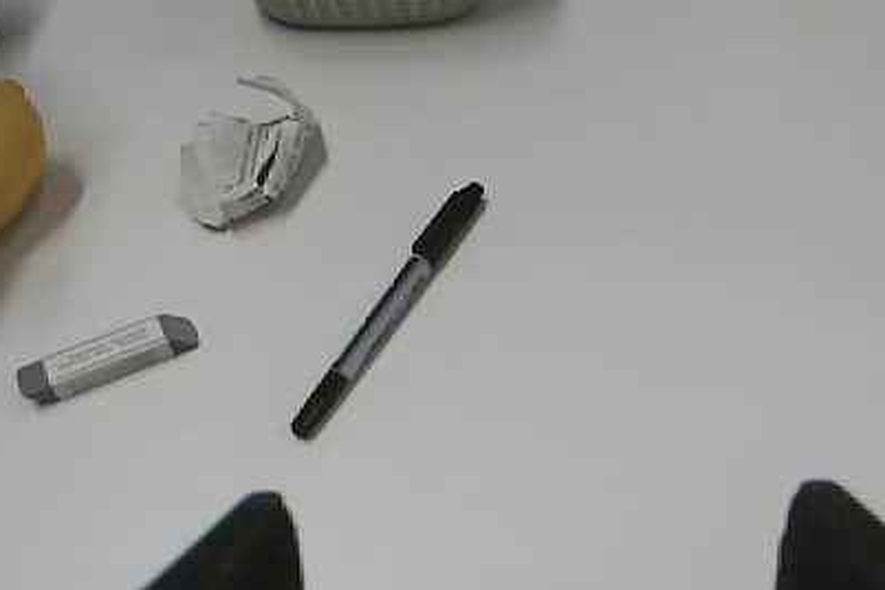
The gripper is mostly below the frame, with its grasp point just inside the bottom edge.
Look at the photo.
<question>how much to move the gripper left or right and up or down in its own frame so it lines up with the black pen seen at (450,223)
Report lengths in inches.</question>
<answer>1.3 left / 2.6 down</answer>
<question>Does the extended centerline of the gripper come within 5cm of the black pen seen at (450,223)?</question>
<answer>no</answer>
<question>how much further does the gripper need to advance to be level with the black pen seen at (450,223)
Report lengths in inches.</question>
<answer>13.0</answer>
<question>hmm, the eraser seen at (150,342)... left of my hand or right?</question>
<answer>left</answer>
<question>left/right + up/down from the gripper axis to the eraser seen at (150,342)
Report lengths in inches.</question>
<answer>5.7 left / 3.7 down</answer>
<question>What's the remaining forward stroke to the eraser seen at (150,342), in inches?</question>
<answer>11.0</answer>
